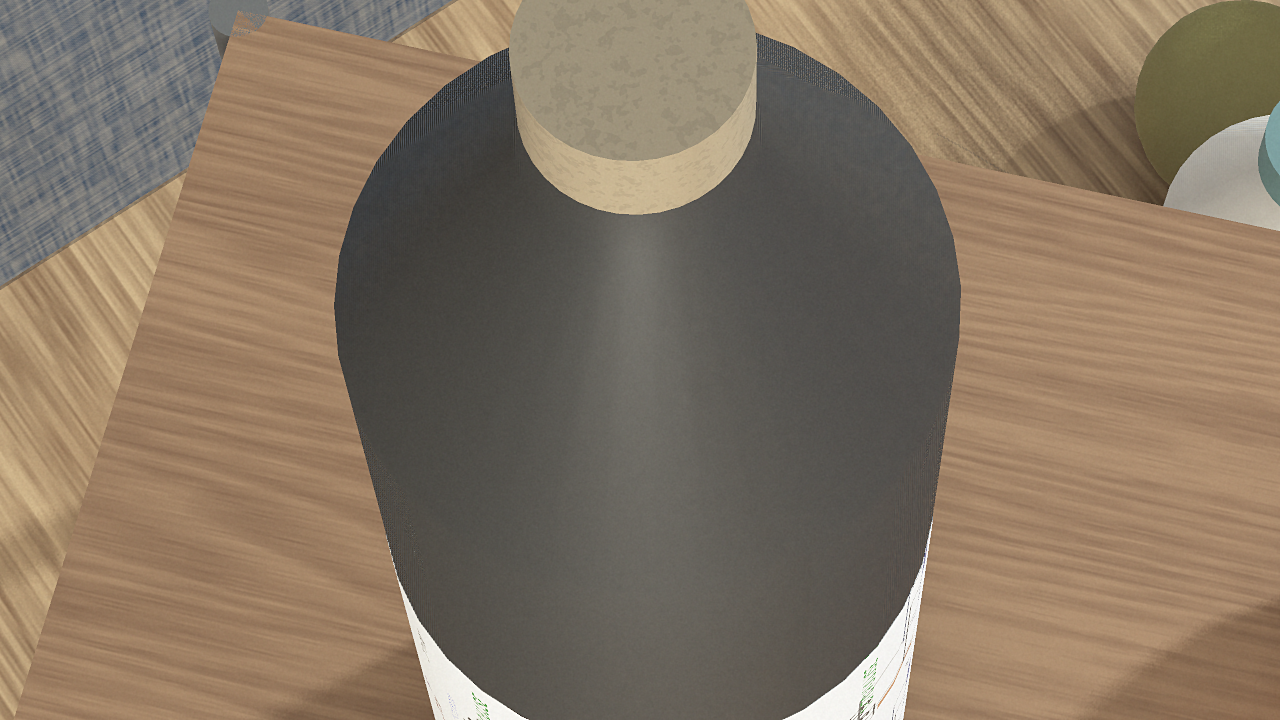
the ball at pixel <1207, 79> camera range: 101 cm
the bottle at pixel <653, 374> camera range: 48 cm
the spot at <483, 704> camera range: 59 cm
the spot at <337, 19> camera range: 135 cm
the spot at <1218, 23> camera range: 101 cm
